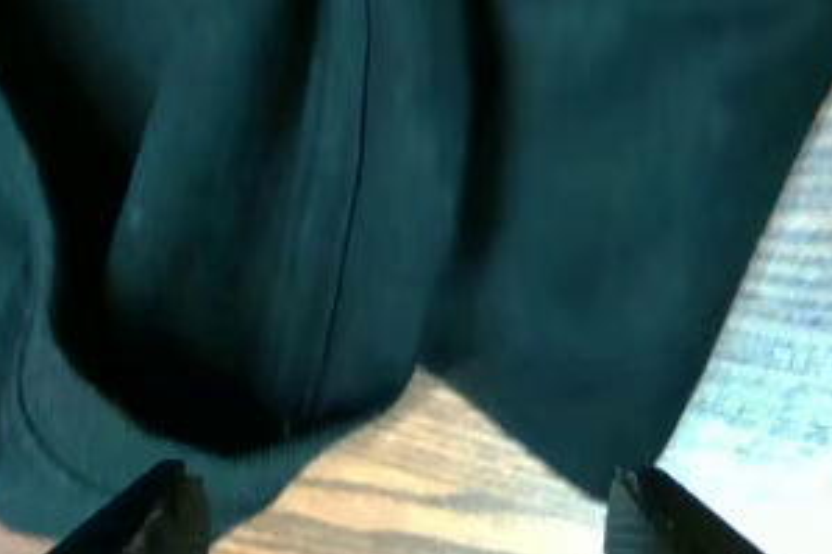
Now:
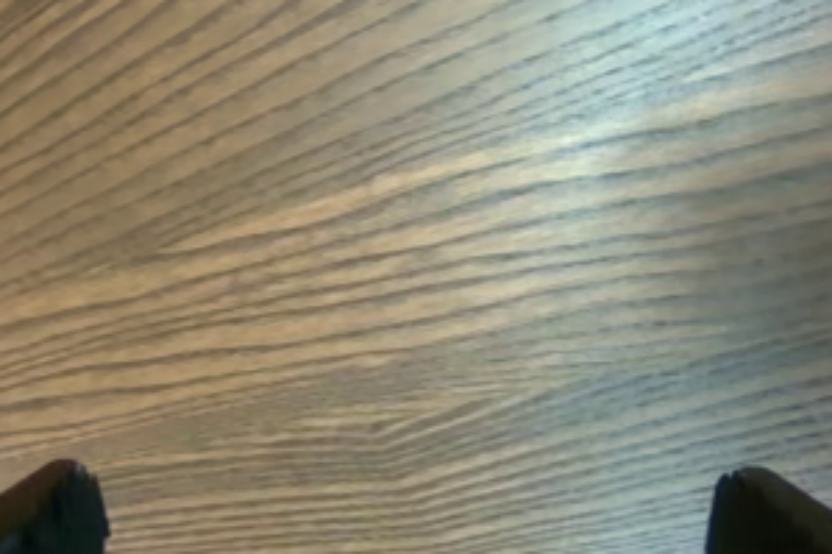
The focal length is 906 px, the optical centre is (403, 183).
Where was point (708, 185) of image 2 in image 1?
out of view
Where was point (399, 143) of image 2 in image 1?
out of view
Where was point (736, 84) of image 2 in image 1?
out of view
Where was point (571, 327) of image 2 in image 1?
out of view
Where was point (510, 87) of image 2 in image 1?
out of view
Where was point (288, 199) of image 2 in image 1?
out of view
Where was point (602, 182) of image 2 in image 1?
out of view
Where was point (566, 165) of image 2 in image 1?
out of view
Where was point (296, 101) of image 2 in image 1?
out of view
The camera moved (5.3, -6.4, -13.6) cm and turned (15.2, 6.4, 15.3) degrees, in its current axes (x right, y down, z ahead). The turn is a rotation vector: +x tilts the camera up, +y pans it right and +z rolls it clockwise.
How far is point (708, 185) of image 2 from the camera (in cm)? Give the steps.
In image 1: out of view, so can't triangulate
Depth by eye ≈ 23.7 cm
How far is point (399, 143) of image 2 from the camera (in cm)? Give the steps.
In image 1: out of view, so can't triangulate
Depth by eye ≈ 26.8 cm
